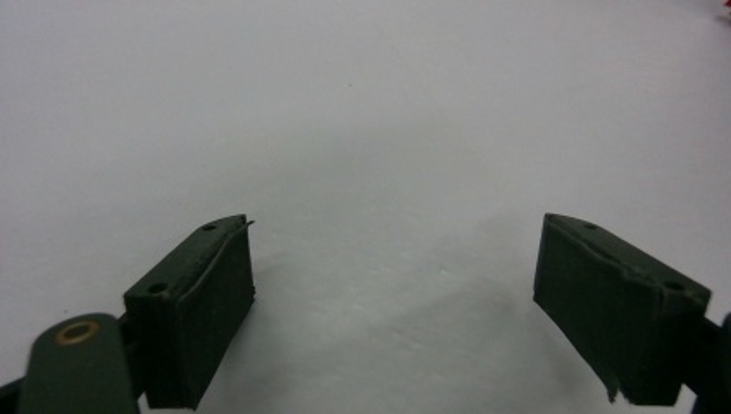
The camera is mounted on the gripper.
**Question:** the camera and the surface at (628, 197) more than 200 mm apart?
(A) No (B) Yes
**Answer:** A

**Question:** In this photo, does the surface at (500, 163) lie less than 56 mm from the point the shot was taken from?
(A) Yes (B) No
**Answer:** B

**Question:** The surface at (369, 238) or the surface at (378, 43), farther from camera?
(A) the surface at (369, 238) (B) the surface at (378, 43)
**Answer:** B

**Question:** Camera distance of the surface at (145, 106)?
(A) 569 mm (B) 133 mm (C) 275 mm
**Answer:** B

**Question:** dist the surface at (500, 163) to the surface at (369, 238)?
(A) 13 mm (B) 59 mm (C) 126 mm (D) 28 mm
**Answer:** B

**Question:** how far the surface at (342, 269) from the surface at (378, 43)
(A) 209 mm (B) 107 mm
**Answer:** B

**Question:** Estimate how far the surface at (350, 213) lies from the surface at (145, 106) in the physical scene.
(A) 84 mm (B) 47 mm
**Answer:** A

